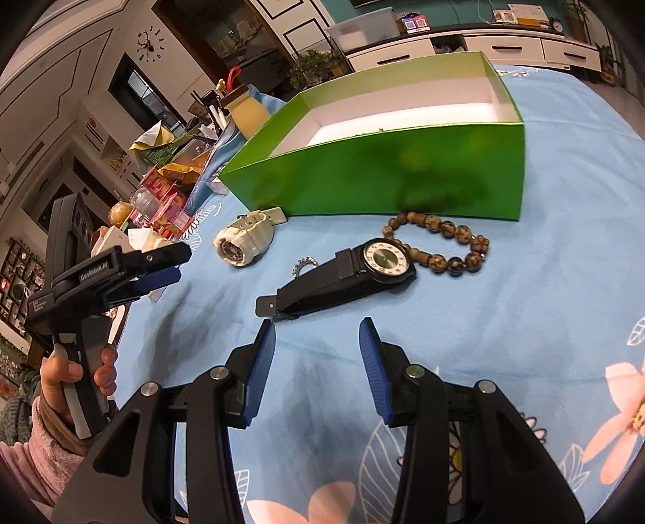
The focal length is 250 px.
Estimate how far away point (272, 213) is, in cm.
25.5
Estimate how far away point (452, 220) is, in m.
0.158
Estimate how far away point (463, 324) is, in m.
0.118
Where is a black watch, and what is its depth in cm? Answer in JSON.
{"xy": [343, 278], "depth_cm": 14.6}
